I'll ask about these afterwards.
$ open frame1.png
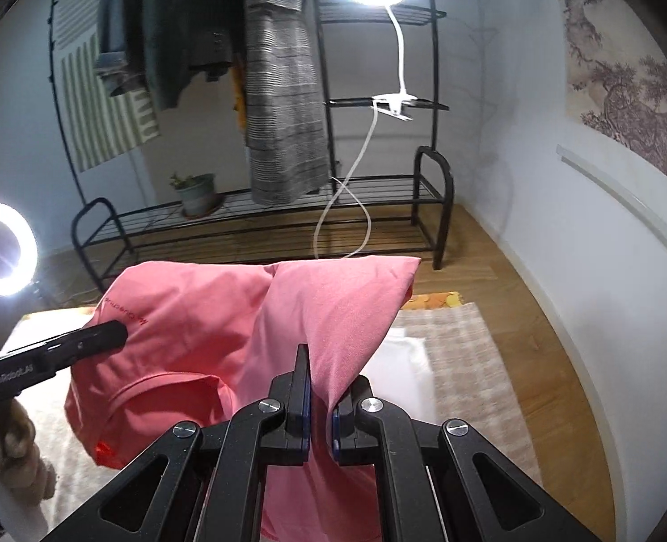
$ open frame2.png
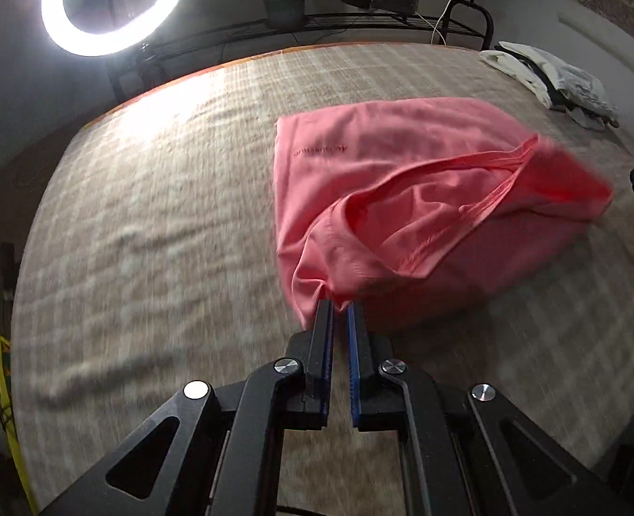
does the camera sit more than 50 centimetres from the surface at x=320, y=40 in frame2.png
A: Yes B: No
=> A
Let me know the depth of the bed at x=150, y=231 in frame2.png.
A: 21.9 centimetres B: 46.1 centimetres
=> A
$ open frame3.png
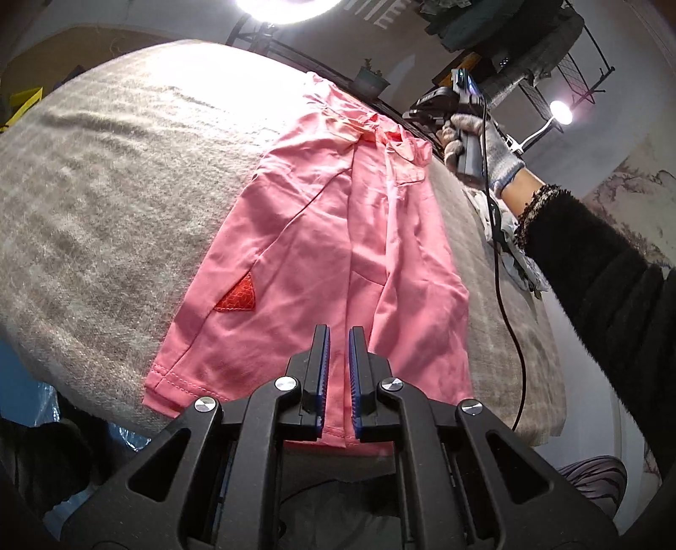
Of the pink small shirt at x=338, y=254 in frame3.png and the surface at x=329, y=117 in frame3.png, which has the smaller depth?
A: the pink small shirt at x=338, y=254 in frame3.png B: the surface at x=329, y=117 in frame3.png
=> A
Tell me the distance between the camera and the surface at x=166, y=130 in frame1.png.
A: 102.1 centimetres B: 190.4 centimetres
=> A
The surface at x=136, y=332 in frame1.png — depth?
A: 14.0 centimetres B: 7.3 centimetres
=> A
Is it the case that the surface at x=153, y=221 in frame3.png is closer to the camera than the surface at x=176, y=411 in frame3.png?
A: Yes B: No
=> B
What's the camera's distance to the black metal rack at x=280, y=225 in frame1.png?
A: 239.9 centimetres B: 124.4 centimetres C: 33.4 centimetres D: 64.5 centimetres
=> B
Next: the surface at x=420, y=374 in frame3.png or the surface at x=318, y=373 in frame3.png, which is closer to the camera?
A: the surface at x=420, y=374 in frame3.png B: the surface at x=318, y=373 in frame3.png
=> B
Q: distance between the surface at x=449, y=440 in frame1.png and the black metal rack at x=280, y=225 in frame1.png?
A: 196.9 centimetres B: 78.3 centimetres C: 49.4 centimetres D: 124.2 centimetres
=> D
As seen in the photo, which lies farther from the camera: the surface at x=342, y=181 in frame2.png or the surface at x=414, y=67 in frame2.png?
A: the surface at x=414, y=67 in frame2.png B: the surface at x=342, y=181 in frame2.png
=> A
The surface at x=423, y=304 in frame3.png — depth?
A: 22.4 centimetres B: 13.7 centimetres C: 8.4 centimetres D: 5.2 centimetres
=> A
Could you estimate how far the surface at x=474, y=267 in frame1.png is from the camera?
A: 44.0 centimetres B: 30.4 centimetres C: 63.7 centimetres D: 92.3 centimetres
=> D
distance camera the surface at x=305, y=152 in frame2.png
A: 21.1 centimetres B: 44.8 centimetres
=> A
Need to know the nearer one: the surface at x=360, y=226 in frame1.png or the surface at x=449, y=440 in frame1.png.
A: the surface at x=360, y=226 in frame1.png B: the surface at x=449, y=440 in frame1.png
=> B
